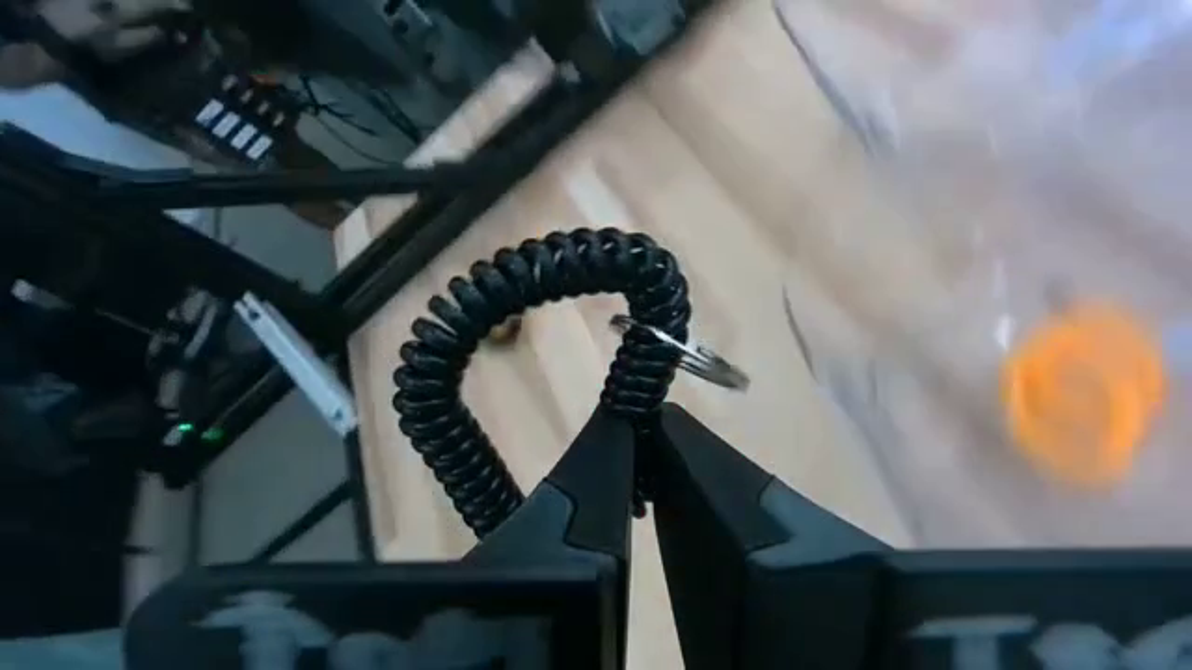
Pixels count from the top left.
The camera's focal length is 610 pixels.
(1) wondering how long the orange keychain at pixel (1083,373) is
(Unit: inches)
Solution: The longest measurement of the orange keychain at pixel (1083,373) is around 3.2 in.
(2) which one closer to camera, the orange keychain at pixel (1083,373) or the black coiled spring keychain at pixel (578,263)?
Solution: Between the orange keychain at pixel (1083,373) and the black coiled spring keychain at pixel (578,263), the one closer to the camera is the black coiled spring keychain.
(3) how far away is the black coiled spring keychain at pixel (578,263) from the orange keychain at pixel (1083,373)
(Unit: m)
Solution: The orange keychain at pixel (1083,373) and the black coiled spring keychain at pixel (578,263) sit about 0.274 m from each other.
